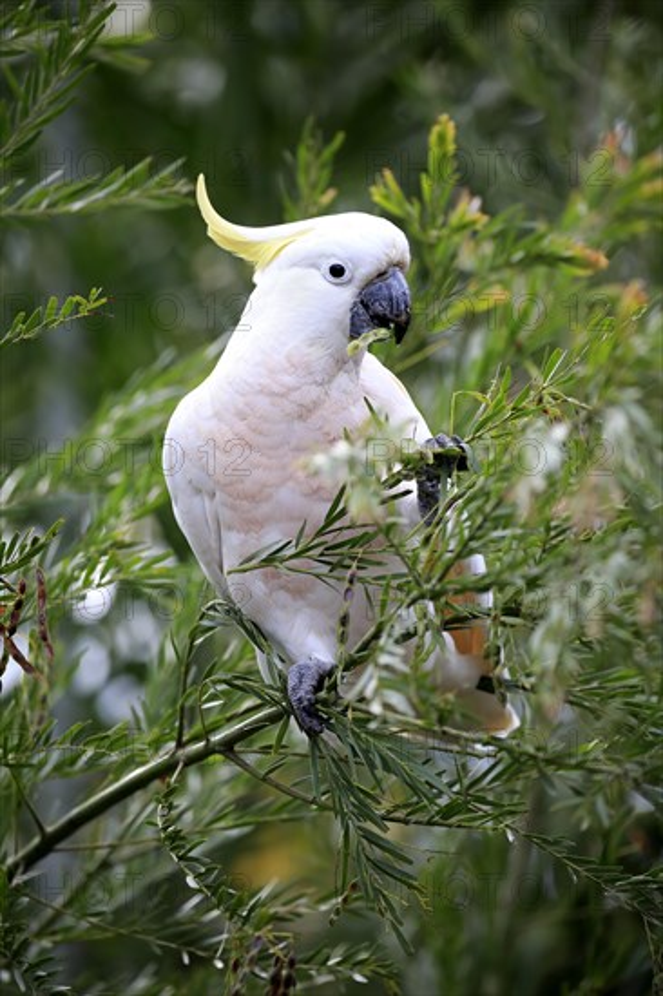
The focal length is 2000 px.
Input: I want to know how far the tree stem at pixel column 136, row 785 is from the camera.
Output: 111.4 centimetres
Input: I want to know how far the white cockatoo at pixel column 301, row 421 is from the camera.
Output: 116.4 centimetres
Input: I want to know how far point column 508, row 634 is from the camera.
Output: 93.9 centimetres
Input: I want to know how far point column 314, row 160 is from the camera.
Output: 134.7 centimetres
